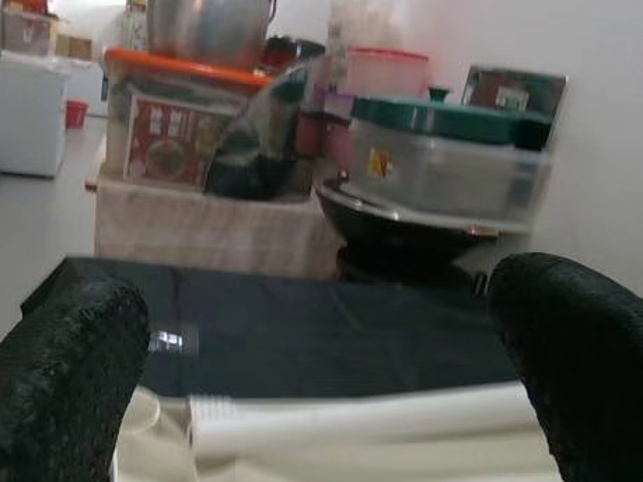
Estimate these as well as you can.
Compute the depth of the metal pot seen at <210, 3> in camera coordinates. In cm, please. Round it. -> Its depth is about 120 cm.
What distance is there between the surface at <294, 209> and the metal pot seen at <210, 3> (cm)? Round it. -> Close to 48 cm.
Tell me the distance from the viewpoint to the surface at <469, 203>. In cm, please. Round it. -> 102 cm or so.
